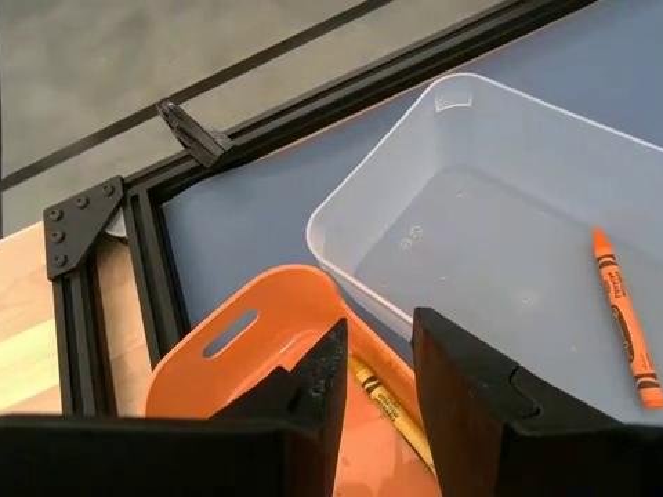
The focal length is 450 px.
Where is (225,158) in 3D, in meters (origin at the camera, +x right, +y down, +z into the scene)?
(-0.073, -0.062, 0.309)

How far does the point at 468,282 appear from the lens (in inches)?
9.81

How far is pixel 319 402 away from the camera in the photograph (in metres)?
0.061

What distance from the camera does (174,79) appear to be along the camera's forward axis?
1.696 m

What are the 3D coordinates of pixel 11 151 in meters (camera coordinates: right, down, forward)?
(-1.241, -0.378, 1.712)

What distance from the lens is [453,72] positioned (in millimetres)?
326

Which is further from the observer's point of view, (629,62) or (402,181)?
(629,62)

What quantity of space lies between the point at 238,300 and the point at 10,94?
224.9 centimetres

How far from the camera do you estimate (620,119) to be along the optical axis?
27.8 cm

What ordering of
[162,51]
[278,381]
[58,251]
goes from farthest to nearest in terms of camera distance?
[162,51], [58,251], [278,381]

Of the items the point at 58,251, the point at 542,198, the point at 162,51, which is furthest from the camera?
the point at 162,51

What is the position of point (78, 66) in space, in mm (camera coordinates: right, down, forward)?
(-1070, -767, 1871)

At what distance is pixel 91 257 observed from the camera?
299 millimetres

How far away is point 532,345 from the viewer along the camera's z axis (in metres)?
0.227

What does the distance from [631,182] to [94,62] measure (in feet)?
7.003

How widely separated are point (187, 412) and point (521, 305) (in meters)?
0.178

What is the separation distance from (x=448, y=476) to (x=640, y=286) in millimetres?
204

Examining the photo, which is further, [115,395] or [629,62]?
[629,62]

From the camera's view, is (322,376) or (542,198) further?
(542,198)

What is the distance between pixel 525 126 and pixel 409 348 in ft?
0.429

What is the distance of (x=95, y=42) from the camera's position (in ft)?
6.331

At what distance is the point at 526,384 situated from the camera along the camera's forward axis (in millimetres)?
68

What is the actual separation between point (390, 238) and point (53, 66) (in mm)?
2197
